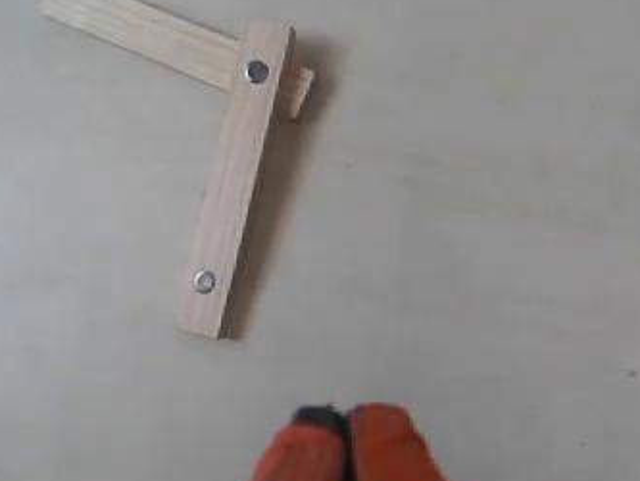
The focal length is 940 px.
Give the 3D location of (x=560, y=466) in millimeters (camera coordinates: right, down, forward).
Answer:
(76, 72, 300)

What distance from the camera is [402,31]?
0.336 metres

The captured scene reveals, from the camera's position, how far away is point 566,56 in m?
0.321

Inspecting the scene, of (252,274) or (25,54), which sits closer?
(252,274)

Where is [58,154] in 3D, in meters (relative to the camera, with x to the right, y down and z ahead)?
(-0.097, -0.032, 0.357)

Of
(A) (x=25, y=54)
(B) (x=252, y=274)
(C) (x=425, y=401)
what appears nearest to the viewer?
(C) (x=425, y=401)

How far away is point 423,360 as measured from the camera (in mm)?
315

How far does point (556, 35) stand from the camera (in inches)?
12.71

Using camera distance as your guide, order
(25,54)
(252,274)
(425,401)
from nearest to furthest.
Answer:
(425,401) < (252,274) < (25,54)

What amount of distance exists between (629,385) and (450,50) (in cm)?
12.8

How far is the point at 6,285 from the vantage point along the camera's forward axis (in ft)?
1.158

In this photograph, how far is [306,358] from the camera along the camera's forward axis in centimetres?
32.4

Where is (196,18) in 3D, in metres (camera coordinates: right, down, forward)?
(-0.046, -0.083, 0.354)

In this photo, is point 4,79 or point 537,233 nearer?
point 537,233

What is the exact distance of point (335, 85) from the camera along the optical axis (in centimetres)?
33.8

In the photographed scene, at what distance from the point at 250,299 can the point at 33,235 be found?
0.285 ft

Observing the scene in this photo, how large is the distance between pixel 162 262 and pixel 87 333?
0.037 meters

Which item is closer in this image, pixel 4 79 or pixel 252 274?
pixel 252 274

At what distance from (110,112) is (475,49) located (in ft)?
0.447

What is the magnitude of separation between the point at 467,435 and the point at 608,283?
67 millimetres

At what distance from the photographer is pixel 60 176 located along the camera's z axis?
35.5 cm

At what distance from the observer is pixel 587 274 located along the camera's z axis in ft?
1.010

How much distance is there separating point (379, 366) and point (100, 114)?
14.0 centimetres
